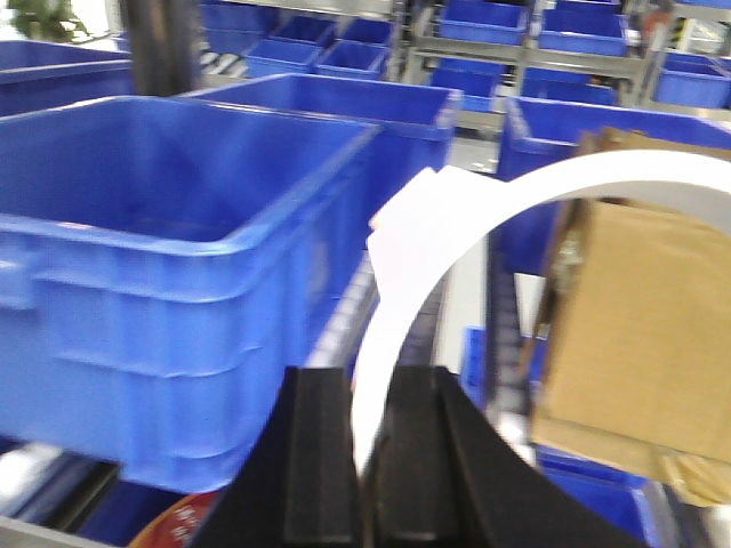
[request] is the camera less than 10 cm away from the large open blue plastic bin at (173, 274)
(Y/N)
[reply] N.
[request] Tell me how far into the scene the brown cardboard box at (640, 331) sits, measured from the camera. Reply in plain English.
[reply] Maybe 35.6 cm.
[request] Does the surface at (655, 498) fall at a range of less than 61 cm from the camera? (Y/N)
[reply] Y.
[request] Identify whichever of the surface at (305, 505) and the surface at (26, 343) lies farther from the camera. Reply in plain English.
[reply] The surface at (26, 343) is further.
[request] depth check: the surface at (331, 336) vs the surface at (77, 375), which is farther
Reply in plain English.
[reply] The surface at (331, 336), I'd say.
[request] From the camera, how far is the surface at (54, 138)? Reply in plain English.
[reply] About 56.3 cm from the camera.
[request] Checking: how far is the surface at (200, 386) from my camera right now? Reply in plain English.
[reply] Looks like 31.5 cm.
